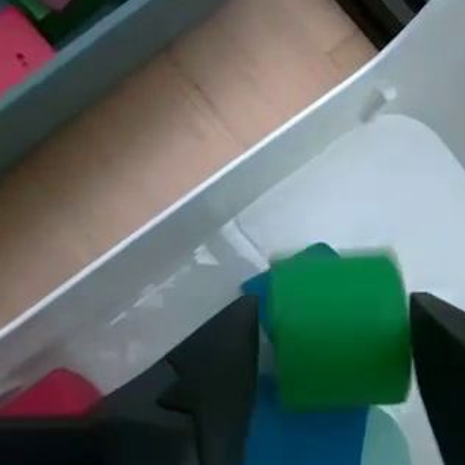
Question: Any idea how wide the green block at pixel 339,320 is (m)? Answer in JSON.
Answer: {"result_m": 0.028}

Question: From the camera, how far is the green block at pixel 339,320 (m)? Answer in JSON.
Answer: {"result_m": 0.095}

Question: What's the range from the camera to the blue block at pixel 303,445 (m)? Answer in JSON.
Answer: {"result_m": 0.115}

